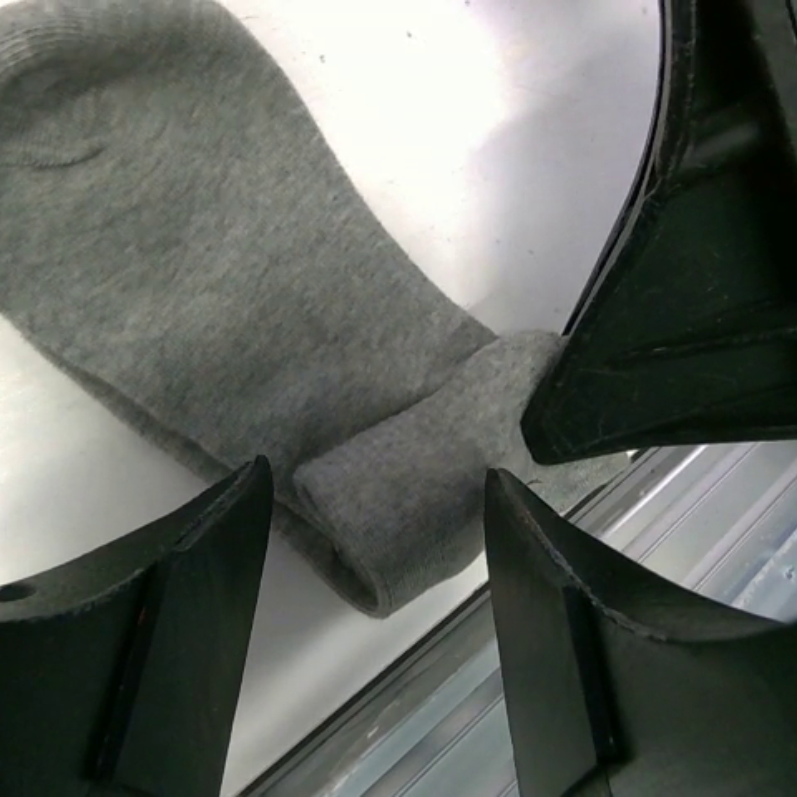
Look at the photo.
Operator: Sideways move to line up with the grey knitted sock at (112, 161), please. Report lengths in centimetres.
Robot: left 6.0 centimeters
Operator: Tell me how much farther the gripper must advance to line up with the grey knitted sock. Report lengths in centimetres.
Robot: 5.1 centimeters
